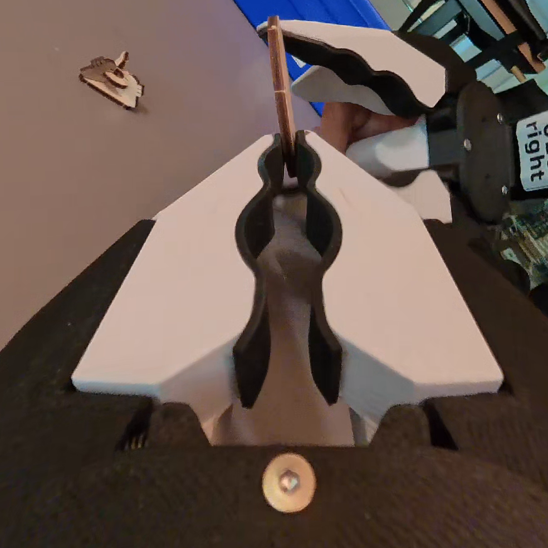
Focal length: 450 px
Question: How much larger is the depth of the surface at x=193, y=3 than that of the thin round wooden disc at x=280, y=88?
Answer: 9.8 inches

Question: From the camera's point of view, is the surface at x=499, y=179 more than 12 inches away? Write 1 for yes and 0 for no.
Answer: 0

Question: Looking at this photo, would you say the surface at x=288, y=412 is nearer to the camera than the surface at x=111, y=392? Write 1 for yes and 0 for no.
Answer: 0

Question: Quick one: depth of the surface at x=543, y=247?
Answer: 184.7 inches

